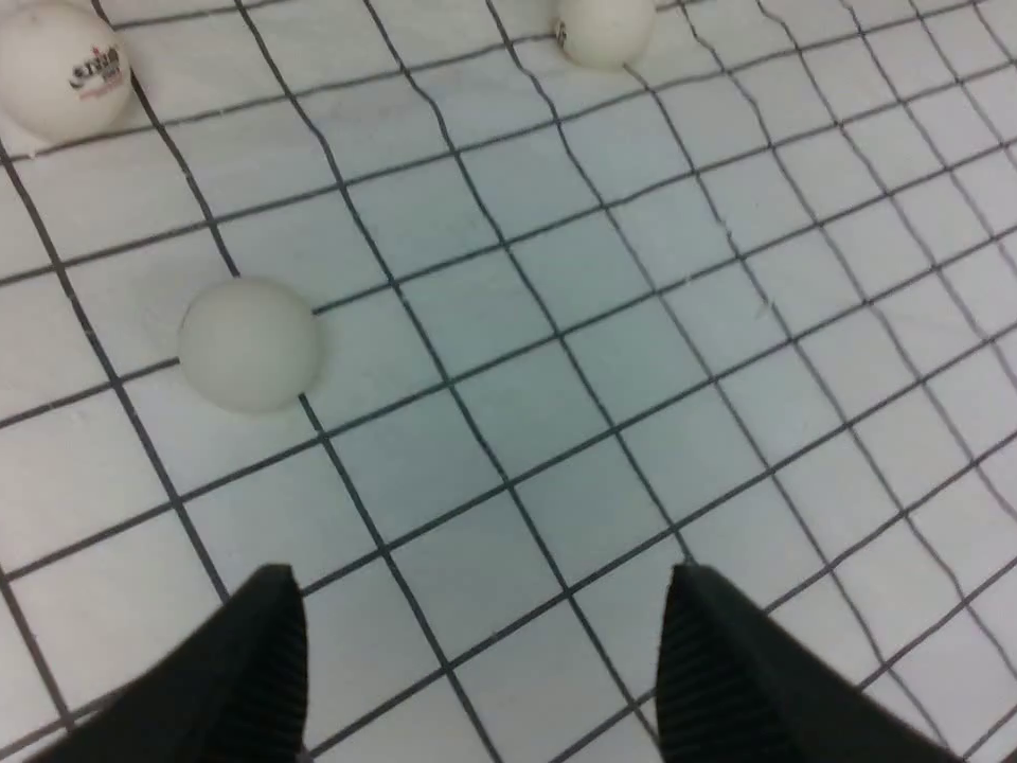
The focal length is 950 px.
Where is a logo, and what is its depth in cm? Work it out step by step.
Location: (97, 70)
Edges: (70, 84), (120, 59)
Size in pixels = sqrt((120 - 70)**2 + (84 - 59)**2) = 56 px
Physical size ~ 1.6 cm
Distance from the camera = focal length * physical size / size in pixels = 950 * 1.6 / 56 = 27.1 cm
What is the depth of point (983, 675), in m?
0.354
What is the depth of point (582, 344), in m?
0.347
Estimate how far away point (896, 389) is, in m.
0.397
